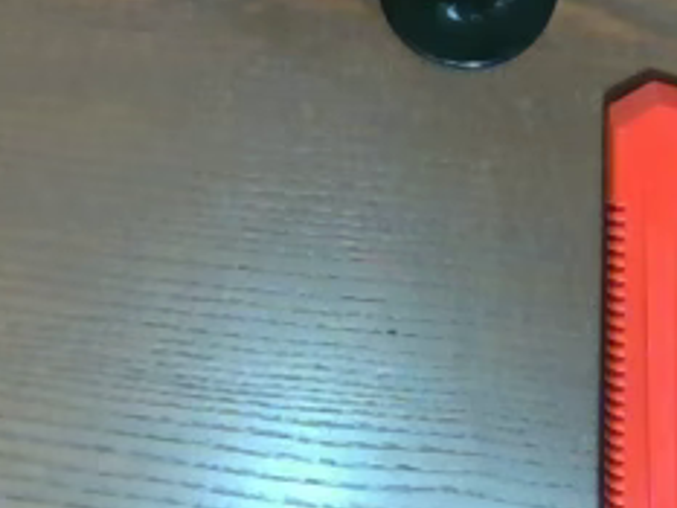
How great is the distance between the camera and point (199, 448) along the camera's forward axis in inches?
10.90

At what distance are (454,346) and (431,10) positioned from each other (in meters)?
0.09

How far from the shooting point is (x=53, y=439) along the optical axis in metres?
0.28

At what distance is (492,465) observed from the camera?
0.27 meters

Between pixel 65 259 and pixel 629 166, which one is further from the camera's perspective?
pixel 65 259

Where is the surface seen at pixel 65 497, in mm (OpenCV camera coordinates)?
(-78, 70, 282)

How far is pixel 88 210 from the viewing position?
26.9 centimetres

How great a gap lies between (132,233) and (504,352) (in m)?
0.11

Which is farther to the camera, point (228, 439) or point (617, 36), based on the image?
point (228, 439)

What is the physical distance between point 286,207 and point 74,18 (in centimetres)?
7.9

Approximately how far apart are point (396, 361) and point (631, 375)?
6.5cm

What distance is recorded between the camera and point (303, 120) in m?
0.26

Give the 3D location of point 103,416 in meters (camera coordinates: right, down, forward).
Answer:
(-0.067, 0.046, 0.278)

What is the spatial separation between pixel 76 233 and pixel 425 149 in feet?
0.33

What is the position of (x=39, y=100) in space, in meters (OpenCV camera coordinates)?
(-0.083, -0.043, 0.266)

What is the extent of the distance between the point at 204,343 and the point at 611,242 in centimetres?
11.7

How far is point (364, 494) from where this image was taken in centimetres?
27.6

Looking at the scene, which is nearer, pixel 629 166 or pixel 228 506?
pixel 629 166

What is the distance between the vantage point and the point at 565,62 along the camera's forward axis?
0.25 meters

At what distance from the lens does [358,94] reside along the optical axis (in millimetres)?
259

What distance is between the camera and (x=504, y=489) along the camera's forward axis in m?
0.27
